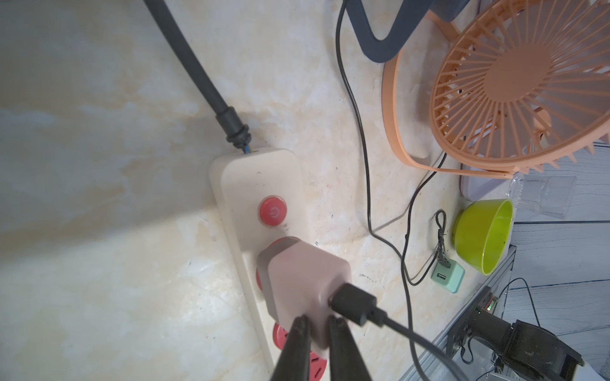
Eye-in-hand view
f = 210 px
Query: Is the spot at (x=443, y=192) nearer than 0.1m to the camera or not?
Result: no
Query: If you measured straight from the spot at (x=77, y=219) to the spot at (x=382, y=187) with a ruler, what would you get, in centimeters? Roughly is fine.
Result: 20
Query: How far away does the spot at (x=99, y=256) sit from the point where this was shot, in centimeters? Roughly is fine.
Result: 10
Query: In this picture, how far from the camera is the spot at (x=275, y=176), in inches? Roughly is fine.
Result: 4
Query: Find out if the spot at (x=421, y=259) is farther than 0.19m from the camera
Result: yes
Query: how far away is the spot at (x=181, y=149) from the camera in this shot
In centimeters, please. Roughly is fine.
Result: 10
